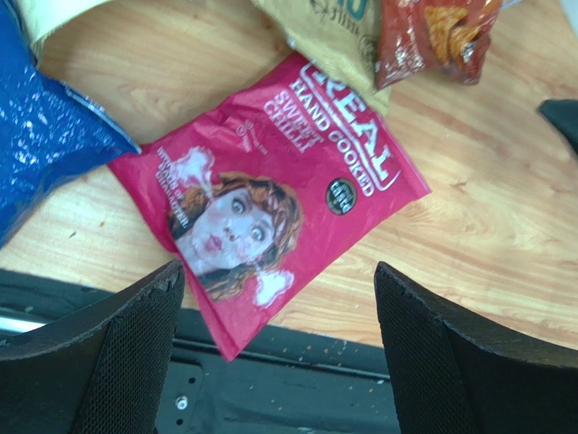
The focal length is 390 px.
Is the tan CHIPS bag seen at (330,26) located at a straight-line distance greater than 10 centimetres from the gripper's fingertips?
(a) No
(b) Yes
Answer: (b) Yes
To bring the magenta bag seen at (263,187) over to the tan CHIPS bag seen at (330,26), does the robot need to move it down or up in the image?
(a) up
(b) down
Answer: (a) up
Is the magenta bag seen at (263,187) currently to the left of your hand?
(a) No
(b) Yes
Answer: (b) Yes
